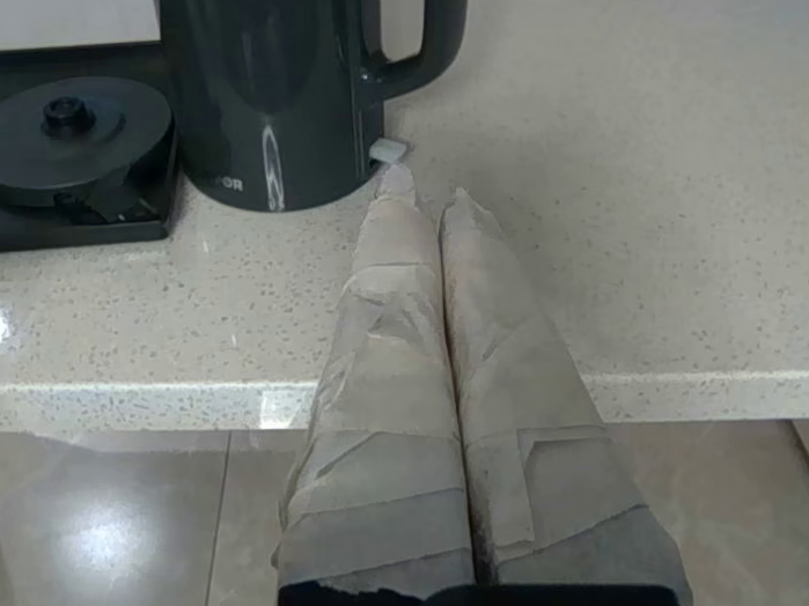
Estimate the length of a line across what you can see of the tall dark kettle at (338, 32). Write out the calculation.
True span ~ 16.6 cm
Edges: (161, 32), (462, 32)
Span in pixels = 462 - 161 = 301 px
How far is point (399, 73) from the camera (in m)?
0.429
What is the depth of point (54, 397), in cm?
36.8
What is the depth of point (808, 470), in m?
1.258
